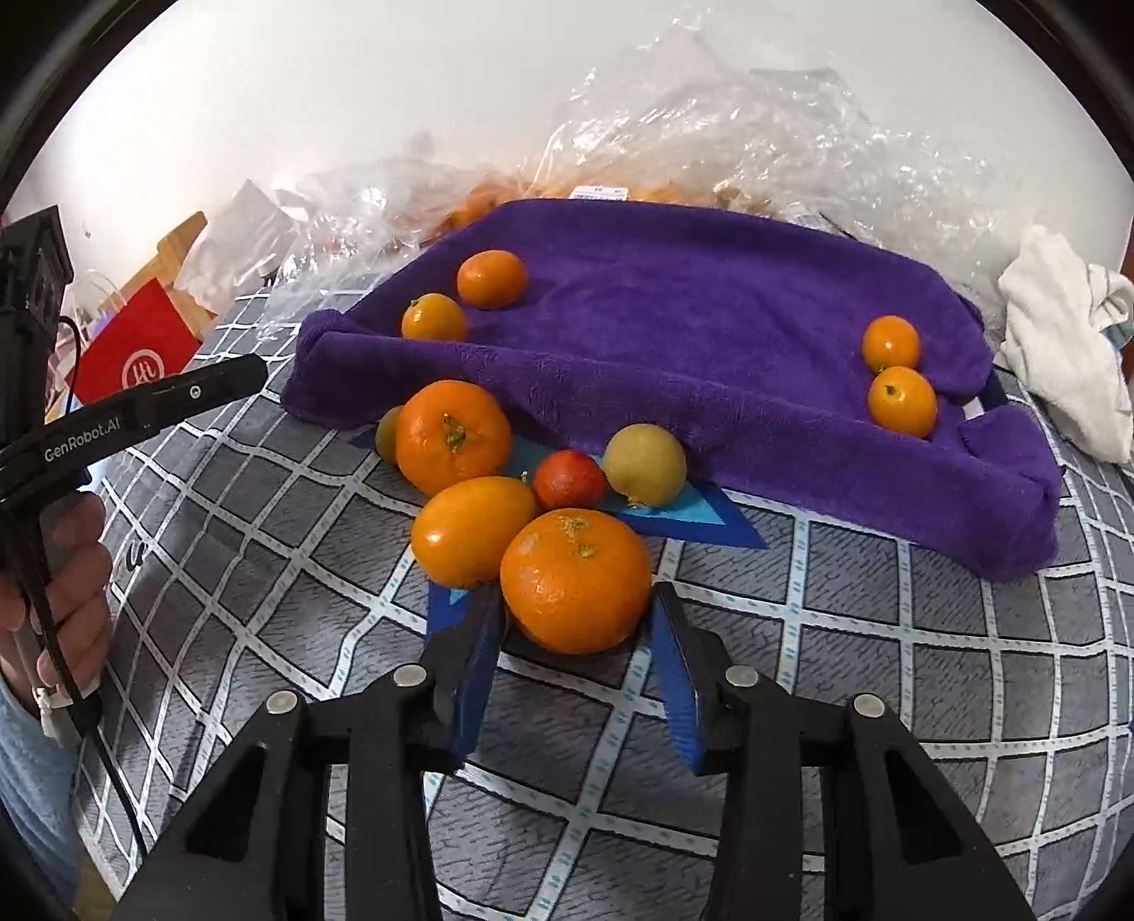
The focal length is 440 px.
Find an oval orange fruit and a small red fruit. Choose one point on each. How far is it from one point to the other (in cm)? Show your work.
Oval orange fruit: pixel (472, 528), depth: about 12.2 cm
Small red fruit: pixel (570, 479), depth: about 13.8 cm
Difference in the image plane: about 3.1 cm
Depth difference = 13.8 - 12.2 = 1.6 cm
Distance = sqrt(difference in the image plane^2 + depth difference^2) = sqrt(3.1^2 + 1.6^2) = 3.5 cm
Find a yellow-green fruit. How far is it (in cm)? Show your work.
Pixel: (643, 465)
Opposite edges: (612, 438), (680, 492)
Apparent span = sqrt((680 - 612)^2 + (492 - 438)^2) = 87 px
True span: about 2.8 cm
Depth = focal length * true span / apparent span = 440 * 2.8 / 87 = 14.2 cm
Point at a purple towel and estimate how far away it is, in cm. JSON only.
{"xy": [709, 341], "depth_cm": 20.0}
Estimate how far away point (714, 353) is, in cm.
19.4
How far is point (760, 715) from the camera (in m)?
0.063
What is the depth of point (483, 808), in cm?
9.0
